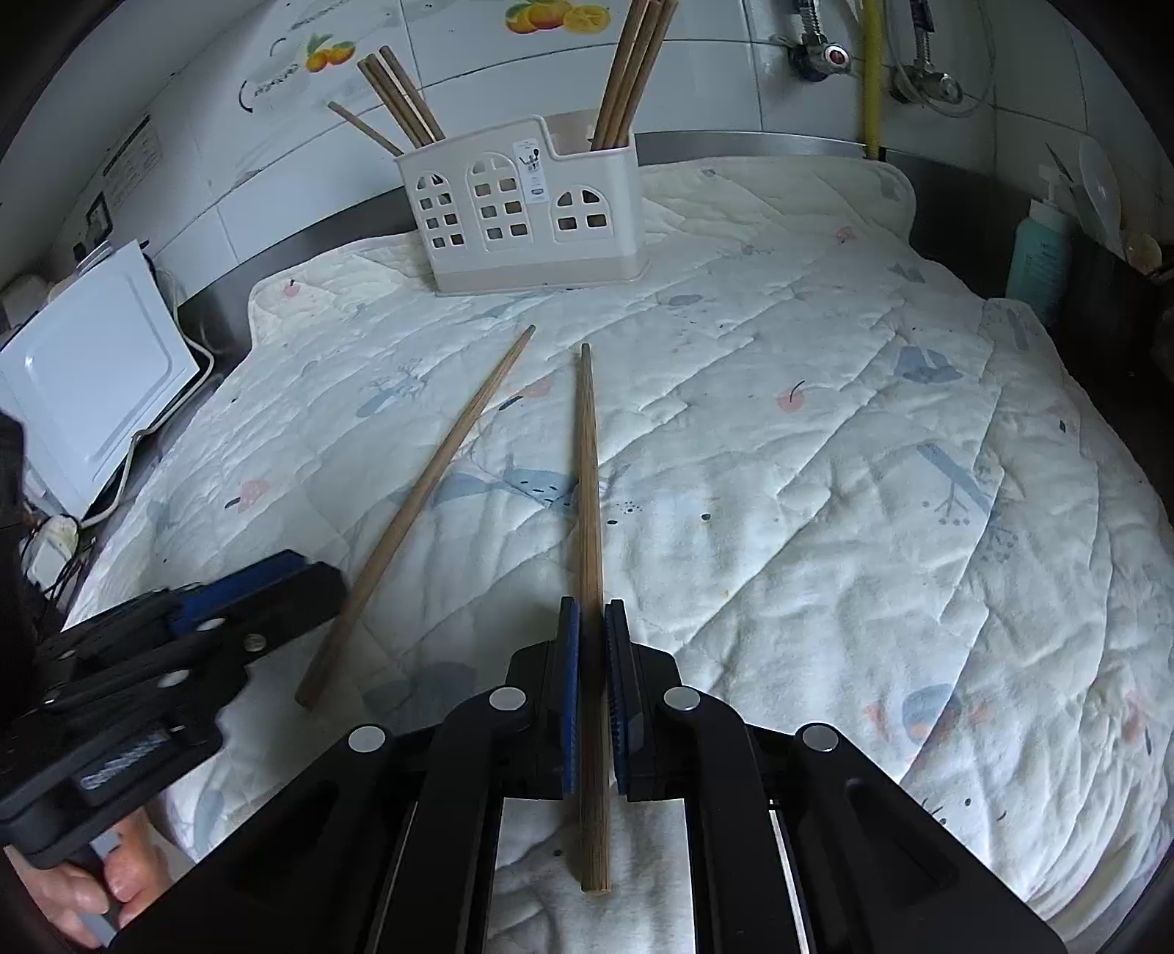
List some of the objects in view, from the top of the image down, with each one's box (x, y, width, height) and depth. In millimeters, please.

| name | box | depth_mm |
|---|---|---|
| white plastic basket | [397, 110, 249, 184] | 282 |
| white quilted mat | [74, 158, 1100, 794] | 145 |

